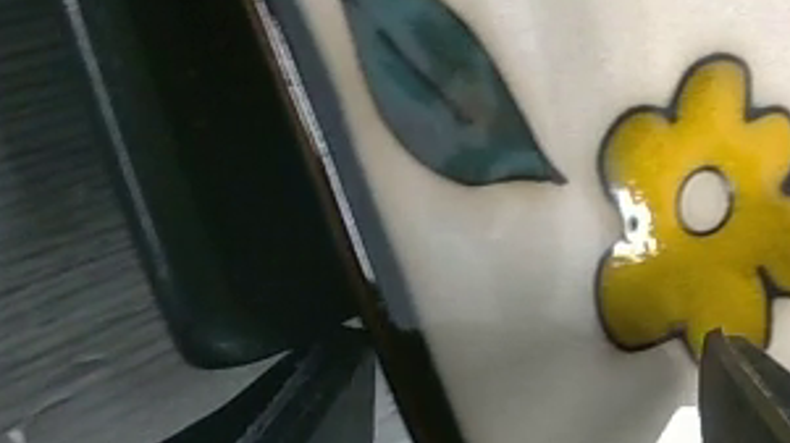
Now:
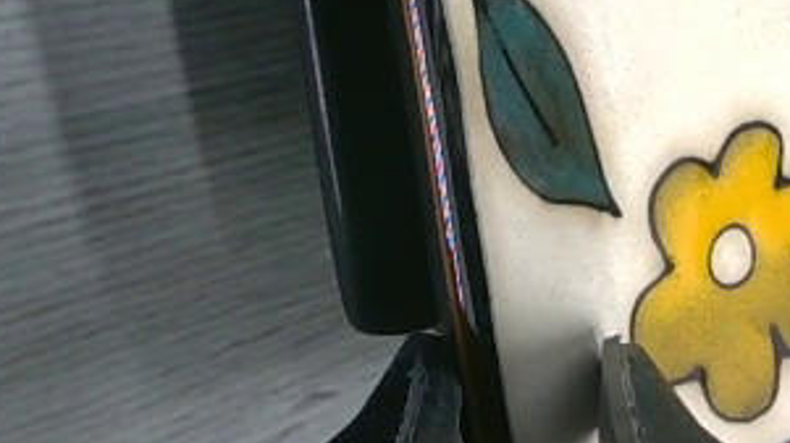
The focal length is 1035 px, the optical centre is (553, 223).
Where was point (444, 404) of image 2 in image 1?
on the gripper
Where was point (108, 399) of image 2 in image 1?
out of view
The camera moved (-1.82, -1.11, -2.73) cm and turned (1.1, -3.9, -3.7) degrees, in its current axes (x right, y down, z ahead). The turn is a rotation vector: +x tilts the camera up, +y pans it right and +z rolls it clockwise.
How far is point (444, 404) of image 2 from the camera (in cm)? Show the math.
Same point in image 1: it moves with the camera, so can't triangulate
Estimated depth ≈ 11.0 cm
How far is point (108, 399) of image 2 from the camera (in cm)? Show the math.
Same point in image 1: out of view, so can't triangulate
Estimated depth ≈ 15.8 cm
